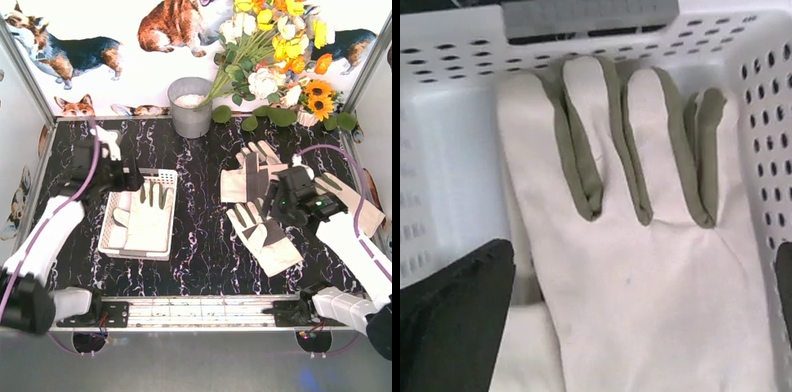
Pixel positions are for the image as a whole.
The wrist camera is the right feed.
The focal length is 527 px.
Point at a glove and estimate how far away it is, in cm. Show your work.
Pixel: (657, 276)
Endpoints: (545, 294), (755, 246)
Span in the image = sqrt((755 - 545)**2 + (294 - 246)**2) = 215 px
Real span ~ 12.5 cm
Distance from the camera = focal length * real span / span in the image = 527 * 12.5 / 215 = 30.6 cm
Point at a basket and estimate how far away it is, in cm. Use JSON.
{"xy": [590, 15], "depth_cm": 23.1}
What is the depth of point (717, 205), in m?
0.305
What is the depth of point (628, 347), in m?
0.296
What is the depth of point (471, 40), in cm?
23.0
